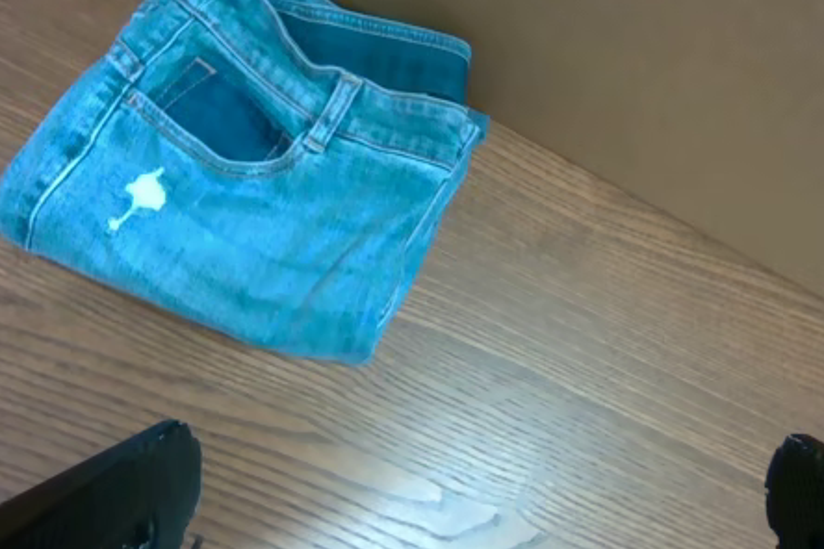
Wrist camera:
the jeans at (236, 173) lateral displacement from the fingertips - 143 mm to the left
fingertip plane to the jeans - 253 mm
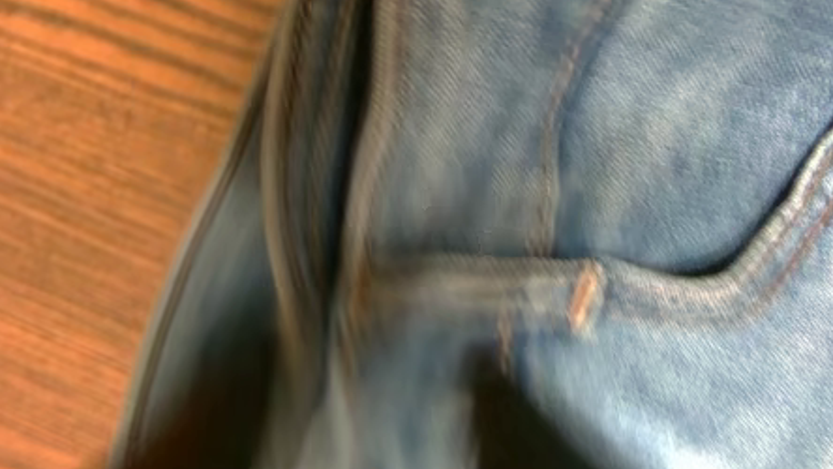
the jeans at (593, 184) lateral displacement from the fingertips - 57 mm to the right
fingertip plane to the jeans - 66 mm
